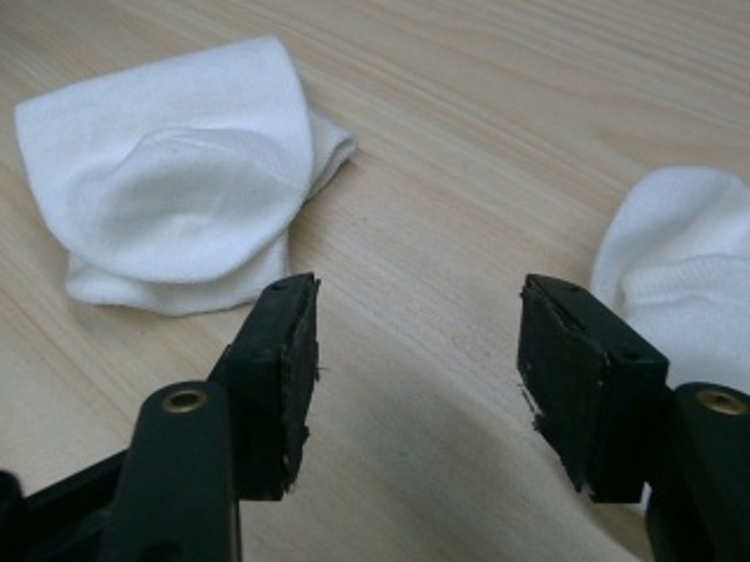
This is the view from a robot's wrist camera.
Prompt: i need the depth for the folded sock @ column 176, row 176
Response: 13.4 cm

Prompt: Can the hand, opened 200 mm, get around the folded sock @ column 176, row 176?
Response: yes

